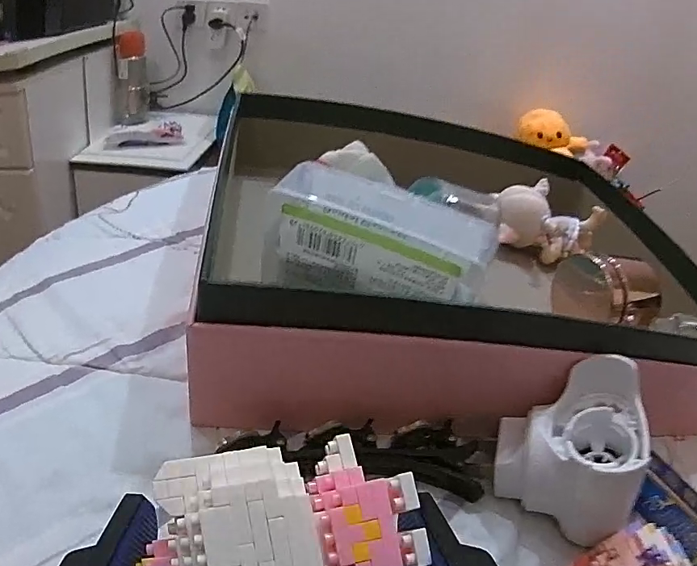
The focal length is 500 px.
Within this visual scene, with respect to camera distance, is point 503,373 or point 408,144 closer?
point 503,373

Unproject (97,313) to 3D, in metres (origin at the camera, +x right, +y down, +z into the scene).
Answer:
(-0.108, 0.011, 0.196)

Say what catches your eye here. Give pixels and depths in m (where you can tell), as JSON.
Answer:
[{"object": "pink box", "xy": [462, 376], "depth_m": 0.163}, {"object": "black hair clip", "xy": [365, 445]}]

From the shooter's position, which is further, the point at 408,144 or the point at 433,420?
the point at 408,144

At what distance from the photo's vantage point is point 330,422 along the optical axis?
0.17 meters

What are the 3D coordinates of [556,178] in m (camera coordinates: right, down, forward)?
(0.173, -0.091, 0.384)

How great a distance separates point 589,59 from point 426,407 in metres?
1.39

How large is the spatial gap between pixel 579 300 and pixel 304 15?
1208 mm

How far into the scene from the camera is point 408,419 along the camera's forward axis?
170mm

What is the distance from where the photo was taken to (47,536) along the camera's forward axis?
0.11m

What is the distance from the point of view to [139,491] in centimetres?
13.3

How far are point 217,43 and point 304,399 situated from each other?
4.299 feet

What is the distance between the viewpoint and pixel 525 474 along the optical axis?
0.15 m

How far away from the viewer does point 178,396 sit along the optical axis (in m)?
0.17

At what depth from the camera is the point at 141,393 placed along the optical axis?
16.6 centimetres

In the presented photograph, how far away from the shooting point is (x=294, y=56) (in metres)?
1.25

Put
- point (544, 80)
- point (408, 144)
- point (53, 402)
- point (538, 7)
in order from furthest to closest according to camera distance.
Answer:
point (544, 80) > point (538, 7) > point (408, 144) > point (53, 402)

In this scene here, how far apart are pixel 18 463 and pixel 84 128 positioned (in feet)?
3.79
